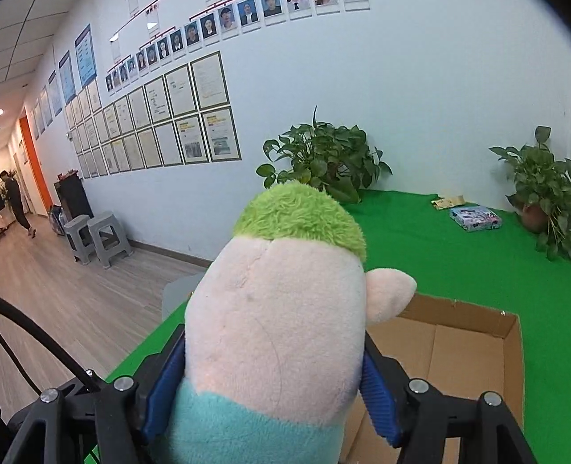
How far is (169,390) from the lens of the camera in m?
0.073

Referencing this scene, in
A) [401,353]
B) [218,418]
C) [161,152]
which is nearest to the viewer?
[218,418]

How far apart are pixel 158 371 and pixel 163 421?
0.057 ft

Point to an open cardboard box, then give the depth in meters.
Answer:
[468, 349], 0.370 meters

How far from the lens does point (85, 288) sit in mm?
1847

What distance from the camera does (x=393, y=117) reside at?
36.62 inches

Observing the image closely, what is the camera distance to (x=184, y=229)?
1863 millimetres

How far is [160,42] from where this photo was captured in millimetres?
1162

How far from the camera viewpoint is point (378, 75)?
87.0 centimetres

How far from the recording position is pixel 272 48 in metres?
0.984

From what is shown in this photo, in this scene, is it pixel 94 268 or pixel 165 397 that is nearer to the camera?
pixel 165 397

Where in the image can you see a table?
[557,349]

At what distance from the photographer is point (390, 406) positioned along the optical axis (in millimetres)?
64

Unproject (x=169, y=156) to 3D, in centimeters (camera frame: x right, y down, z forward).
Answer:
(-71.3, -48.4, 157.1)

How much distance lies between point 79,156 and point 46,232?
2.361 m

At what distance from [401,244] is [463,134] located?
545mm

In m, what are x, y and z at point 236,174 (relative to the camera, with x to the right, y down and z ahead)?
(-0.253, -0.303, 1.413)

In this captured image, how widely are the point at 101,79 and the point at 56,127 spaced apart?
1441 millimetres

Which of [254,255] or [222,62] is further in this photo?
[222,62]
